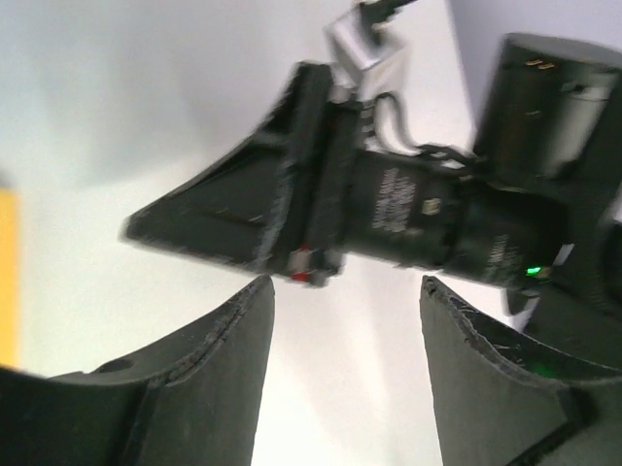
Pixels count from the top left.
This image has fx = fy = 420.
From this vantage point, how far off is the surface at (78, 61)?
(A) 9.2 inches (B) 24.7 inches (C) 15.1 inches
(A) 9.2 inches
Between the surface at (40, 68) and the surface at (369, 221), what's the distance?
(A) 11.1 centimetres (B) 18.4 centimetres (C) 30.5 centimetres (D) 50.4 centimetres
(B) 18.4 centimetres
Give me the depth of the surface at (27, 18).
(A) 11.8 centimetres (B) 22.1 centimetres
(B) 22.1 centimetres
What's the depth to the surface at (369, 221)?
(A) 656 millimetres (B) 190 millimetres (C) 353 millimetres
(B) 190 millimetres
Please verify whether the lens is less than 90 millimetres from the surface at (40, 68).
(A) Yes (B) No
(B) No
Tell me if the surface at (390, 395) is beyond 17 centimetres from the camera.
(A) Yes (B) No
(A) Yes
